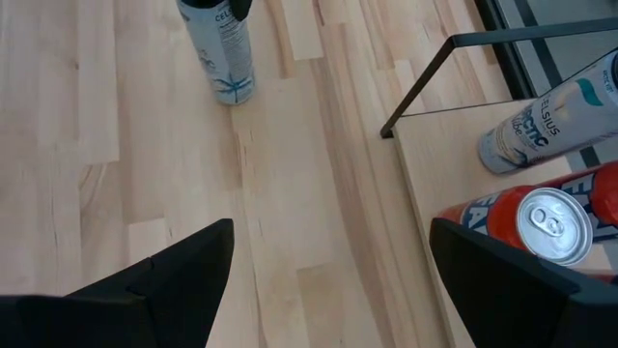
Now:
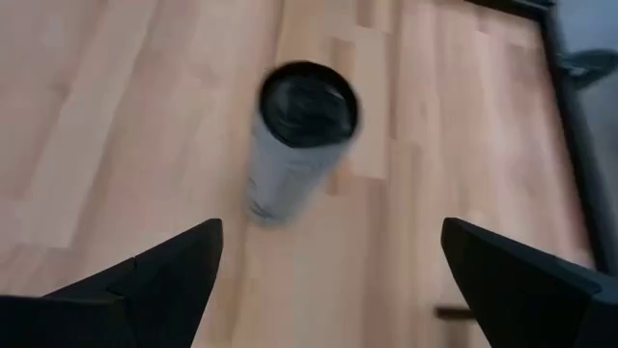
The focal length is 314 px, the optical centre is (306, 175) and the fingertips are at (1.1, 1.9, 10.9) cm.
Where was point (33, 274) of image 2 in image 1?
[103, 186]
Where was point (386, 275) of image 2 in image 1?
[339, 122]
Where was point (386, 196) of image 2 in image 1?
[326, 68]
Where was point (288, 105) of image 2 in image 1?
out of view
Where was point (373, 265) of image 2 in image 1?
[327, 118]
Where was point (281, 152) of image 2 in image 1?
[207, 15]
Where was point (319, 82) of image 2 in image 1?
out of view
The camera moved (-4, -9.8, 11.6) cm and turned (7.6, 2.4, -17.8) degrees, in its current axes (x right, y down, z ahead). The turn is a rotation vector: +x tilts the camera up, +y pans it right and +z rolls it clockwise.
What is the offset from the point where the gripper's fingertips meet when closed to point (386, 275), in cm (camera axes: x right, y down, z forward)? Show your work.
In image 1: (339, 122)
Lens distortion: small
Without the rotation = (339, 122) rotated by (-7.6, -2.4, 17.8) degrees = (334, 174)
Parallax in y = 174 - 275 = -101 px
Pixels from centre = 174 - 175 = -1 px
Depth = (focal length × move down - pixels from centre × move ahead) / parallax = (314 × (-9.8) - (-1) × 11.6) / (-101) = (-3077.2 - (-11.6)) / (-101) = -3065.6 / (-101) = 30.4 cm
Right of the camera = (x - centre x) × depth / focal length = (386 - 306) × 30.4 / 314 = 7.7 cm
Down from the camera = (y - centre y) × depth / focal length = (275 - 175) × 30.4 / 314 = 9.7 cm
Offset = (right, down, depth) - fingertips = (7.7, 9.7, 30.4) - (1.1, 1.9, 10.9) = (6.6, 7.8, 19.5) cm
Between the fingers? no
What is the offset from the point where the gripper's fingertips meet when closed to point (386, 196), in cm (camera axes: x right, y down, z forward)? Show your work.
In image 1: (326, 68)
Lens distortion: small
Without the rotation = (326, 68) rotated by (-7.6, -2.4, 17.8) degrees = (337, 121)
Parallax in y = 121 - 196 = -75 px
Pixels from centre = 121 - 175 = -54 px
Depth = (focal length × move down - pixels from centre × move ahead) / parallax = (314 × (-9.8) - (-54) × 11.6) / (-75) = (-3077.2 - (-626.4)) / (-75) = -2450.8 / (-75) = 32.7 cm
Right of the camera = (x - centre x) × depth / focal length = (386 - 306) × 32.7 / 314 = 8.3 cm
Down from the camera = (y - centre y) × depth / focal length = (196 - 175) × 32.7 / 314 = 2.2 cm
Offset = (right, down, depth) - fingertips = (8.3, 2.2, 32.7) - (1.1, 1.9, 10.9) = (7.2, 0.3, 21.8) cm
Between the fingers? no
